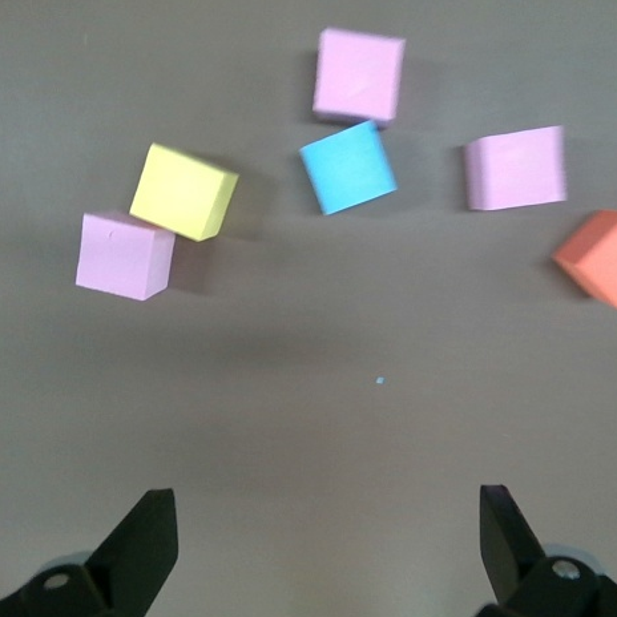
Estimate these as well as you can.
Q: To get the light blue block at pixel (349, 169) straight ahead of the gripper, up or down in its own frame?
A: up
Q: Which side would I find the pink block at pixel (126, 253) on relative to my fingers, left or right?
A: left
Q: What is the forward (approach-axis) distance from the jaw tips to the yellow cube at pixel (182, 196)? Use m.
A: 0.277
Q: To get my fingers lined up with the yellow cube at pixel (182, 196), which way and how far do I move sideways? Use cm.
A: left by 13.5
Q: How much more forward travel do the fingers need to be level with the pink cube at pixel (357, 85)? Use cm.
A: 26.9
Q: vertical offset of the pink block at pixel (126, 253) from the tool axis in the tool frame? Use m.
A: up by 0.074
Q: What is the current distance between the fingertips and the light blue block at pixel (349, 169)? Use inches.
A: 12.3
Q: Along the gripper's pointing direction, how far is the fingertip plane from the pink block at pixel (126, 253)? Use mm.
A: 283
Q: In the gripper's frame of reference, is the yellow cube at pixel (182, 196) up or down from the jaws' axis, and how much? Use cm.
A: up by 12.1
